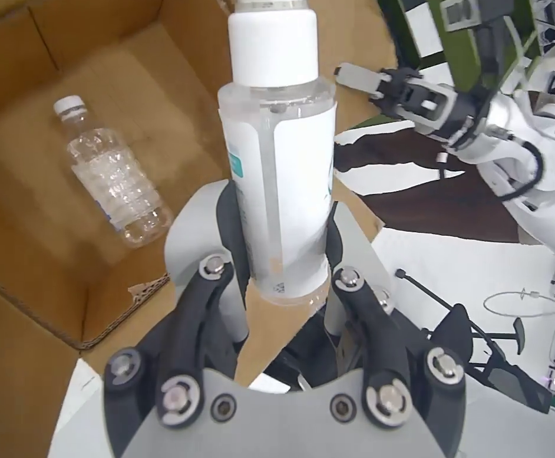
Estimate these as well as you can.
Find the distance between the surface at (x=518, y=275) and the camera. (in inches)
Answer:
101.7
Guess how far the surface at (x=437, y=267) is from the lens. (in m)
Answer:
1.927
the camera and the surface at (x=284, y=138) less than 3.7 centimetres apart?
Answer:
No.
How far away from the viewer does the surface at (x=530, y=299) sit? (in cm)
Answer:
281.2
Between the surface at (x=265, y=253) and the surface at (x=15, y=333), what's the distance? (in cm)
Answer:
19.1
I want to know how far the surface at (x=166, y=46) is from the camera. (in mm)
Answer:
365
